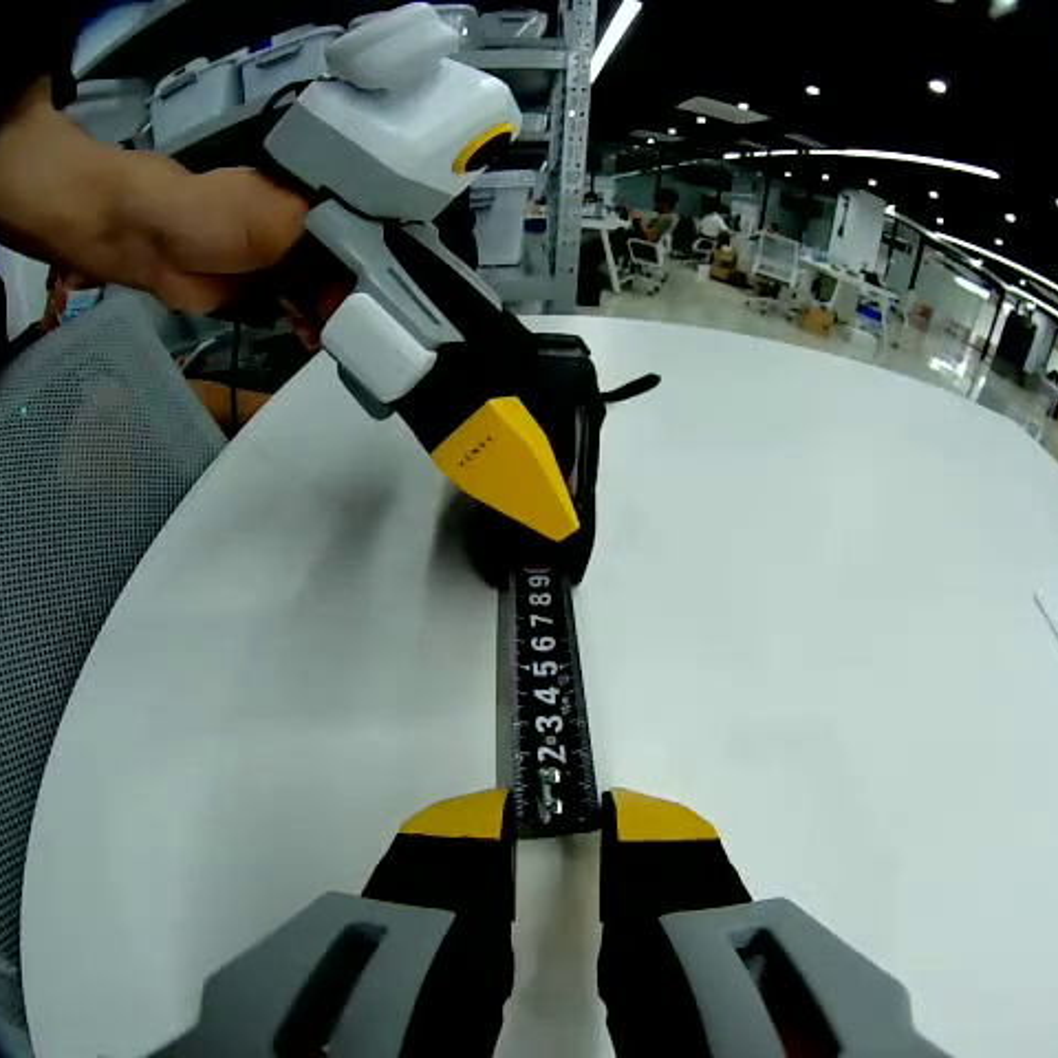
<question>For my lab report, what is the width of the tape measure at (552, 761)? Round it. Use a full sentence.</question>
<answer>From the image, the width of the tape measure at (552, 761) is estimated at 2 cm.</answer>
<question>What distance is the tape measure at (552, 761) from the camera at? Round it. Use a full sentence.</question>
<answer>The camera is separated from the tape measure at (552, 761) by 12 cm.</answer>
